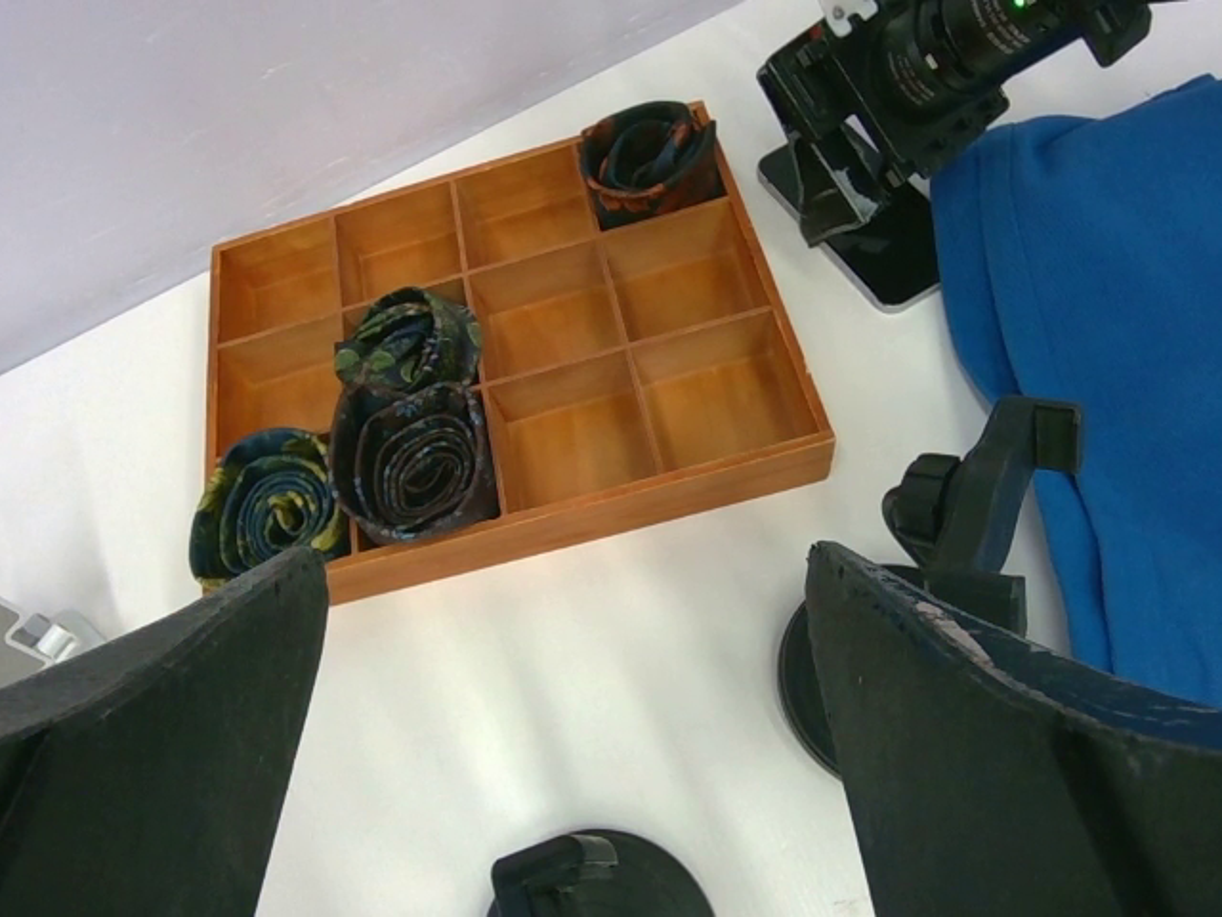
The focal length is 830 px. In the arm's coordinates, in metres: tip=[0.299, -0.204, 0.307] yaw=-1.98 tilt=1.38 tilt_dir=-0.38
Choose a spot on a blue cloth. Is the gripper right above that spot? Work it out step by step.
Blue cloth: pixel (1154, 234)
Where the gripper would land: (685, 780)
Error right in the image ≈ 0.274 m
Error up in the image ≈ 0.256 m
Image right, in the arm's axes = (cos(yaw), sin(yaw)) = (cos(-1.98), sin(-1.98)) = (-0.398, -0.917)
Image up, in the arm's axes = (-sin(yaw), cos(yaw)) = (0.917, -0.398)
Move = error right * image right + error up * image up = 0.274 * (-0.398, -0.917) + 0.256 * (0.917, -0.398) = (0.126, -0.353) m
New position = tip + move = (0.299, -0.204) + (0.126, -0.353) = (0.425, -0.557) m
Distance to move = sqrt(0.126^2 + (-0.353)^2) = 0.375 m
Lined up (within 0.02 m)? 0.375 >= 0.02, so no
